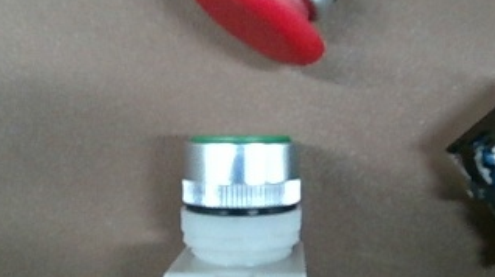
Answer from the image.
What would you say the width of the whitish-grey green-tipped button is in metres?
=> 0.015 metres
Estimate depth: the whitish-grey green-tipped button. Use metres.
=> 0.129 metres
Length of the whitish-grey green-tipped button in metres?
=> 0.025 metres
